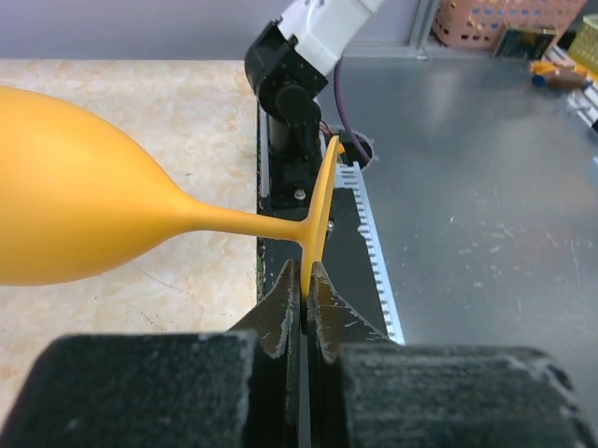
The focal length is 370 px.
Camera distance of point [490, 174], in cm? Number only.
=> 47.8
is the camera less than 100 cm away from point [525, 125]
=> Yes
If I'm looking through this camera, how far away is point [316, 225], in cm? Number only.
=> 13.6
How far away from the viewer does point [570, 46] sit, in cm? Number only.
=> 94.1
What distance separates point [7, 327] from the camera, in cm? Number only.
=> 32.6
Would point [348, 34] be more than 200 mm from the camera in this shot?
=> Yes
